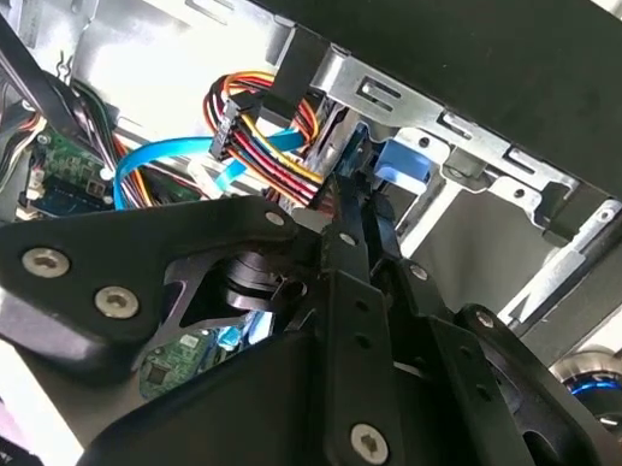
Question: I need the actual distance from the point at x=522, y=283 to the point at x=51, y=66, not the on-screen one.
(A) 23.3cm (B) 86.7cm (C) 167.1cm (D) 44.9cm
Answer: A

Question: I need the actual distance from the point at x=64, y=34 to the point at x=440, y=325, not the on-screen one.
(A) 22.2cm (B) 129.4cm (C) 71.9cm (D) 39.9cm
Answer: A

Question: I need the actual distance from the point at x=448, y=272 to the point at x=189, y=264, not the on-screen one.
(A) 19.6cm (B) 9.3cm
Answer: A

